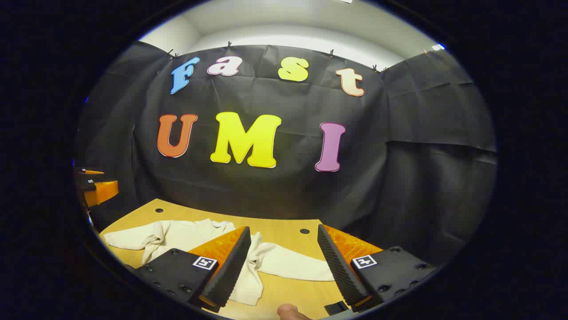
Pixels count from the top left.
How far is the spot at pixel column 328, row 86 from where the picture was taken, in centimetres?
around 82.3cm

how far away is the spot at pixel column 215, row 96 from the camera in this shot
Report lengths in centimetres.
around 70.3cm

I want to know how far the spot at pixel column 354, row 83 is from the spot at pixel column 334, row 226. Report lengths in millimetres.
around 1201mm

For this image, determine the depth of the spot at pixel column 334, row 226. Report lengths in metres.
around 0.867m

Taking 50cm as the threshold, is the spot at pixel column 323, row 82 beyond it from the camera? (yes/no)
yes

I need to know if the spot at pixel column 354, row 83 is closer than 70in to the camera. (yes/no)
yes

